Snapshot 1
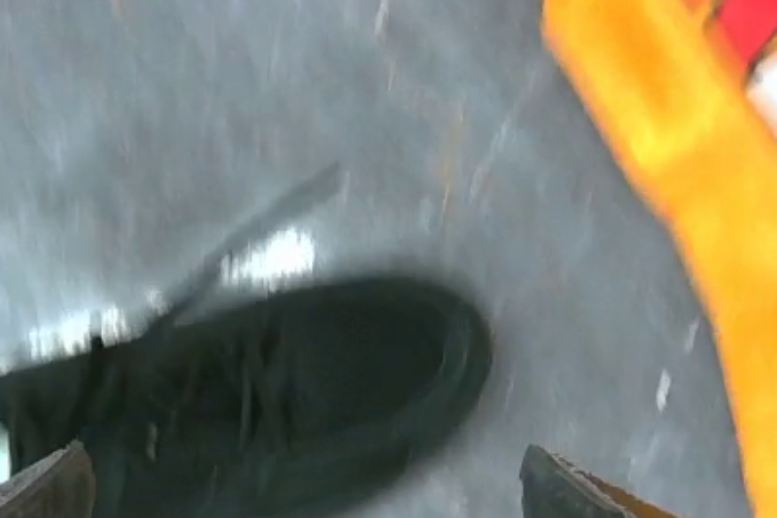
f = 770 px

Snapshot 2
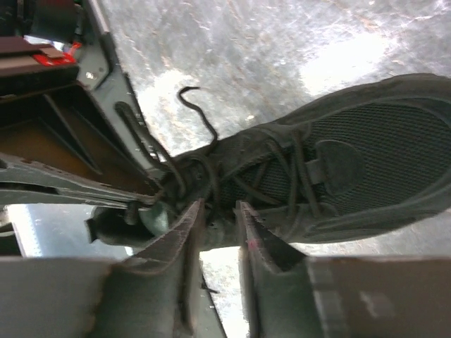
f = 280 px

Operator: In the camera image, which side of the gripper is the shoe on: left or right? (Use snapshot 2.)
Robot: right
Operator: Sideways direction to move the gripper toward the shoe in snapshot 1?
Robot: left
